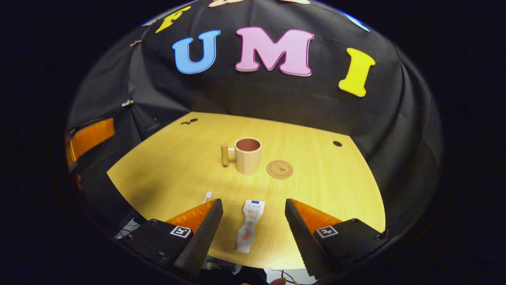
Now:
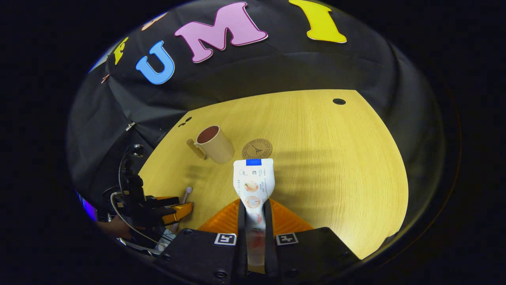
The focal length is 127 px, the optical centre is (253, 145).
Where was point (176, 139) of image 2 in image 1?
[180, 135]
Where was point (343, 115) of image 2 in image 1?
[341, 156]
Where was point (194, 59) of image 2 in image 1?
[238, 66]
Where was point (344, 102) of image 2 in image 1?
[341, 145]
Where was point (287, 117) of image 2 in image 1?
[300, 147]
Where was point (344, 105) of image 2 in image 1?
[341, 148]
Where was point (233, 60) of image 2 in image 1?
[270, 82]
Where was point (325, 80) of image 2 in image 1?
[330, 124]
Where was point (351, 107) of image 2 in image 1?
[346, 150]
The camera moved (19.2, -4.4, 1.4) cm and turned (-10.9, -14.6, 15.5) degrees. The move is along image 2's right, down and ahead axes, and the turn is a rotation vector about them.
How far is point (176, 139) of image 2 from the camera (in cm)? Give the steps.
Match in image 1: (180, 135)
Lens distortion: too large to triangulate
Depth by eye ≈ 62.8 cm
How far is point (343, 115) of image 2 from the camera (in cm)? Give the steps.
Match in image 1: (341, 156)
Lens distortion: too large to triangulate
Depth by eye ≈ 35.1 cm
